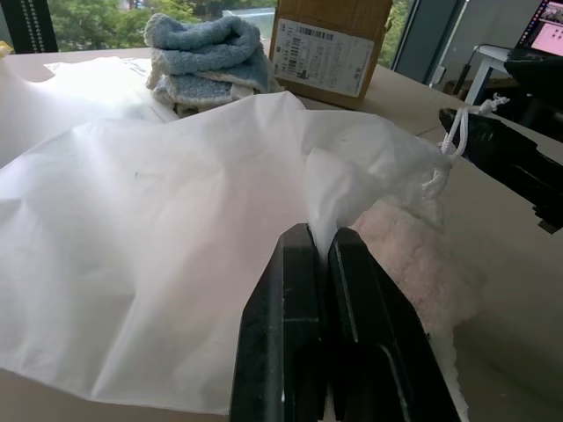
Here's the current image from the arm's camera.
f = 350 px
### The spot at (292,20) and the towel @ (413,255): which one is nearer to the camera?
The towel @ (413,255)

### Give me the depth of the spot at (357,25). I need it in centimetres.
42 centimeters

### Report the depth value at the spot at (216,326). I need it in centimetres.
9 centimeters

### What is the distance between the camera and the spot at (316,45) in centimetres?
44 centimeters

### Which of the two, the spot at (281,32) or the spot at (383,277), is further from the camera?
The spot at (281,32)

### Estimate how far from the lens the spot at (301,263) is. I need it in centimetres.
7 centimeters

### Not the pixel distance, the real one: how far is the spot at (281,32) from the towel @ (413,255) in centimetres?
39 centimeters

